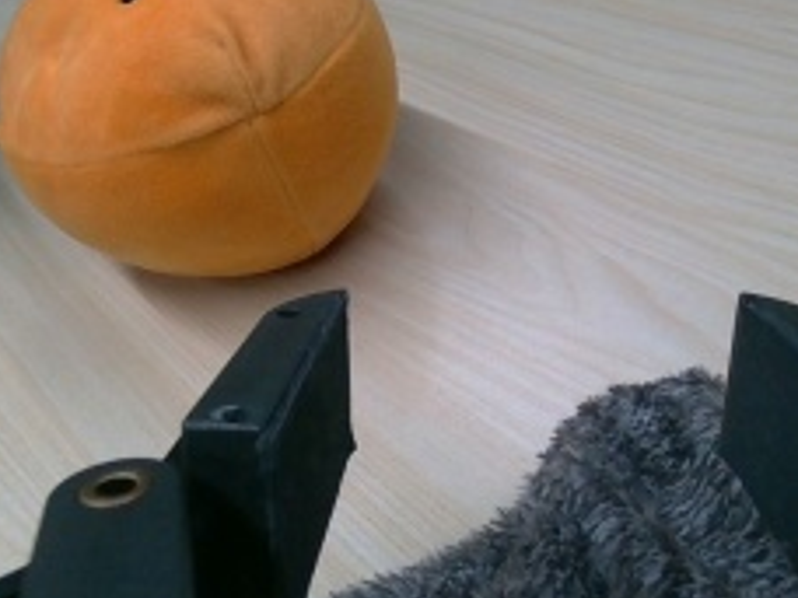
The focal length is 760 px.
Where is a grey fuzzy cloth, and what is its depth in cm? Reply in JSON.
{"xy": [628, 540], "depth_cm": 12.2}
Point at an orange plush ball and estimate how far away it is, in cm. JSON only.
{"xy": [201, 78], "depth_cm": 20.3}
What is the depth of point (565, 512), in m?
0.133
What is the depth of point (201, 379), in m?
0.235
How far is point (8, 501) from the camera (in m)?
0.212
